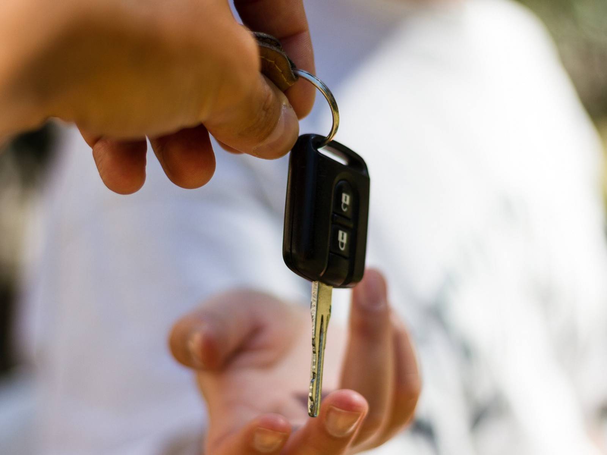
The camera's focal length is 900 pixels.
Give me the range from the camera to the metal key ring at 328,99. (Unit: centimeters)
roughly 27.2 cm
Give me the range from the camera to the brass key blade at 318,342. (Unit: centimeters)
roughly 27.8 cm
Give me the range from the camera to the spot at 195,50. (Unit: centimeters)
roughly 21.8 cm
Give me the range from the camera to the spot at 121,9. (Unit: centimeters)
roughly 20.6 cm
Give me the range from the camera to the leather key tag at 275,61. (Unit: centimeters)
roughly 25.6 cm
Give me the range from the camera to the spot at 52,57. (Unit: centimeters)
roughly 20.4 cm
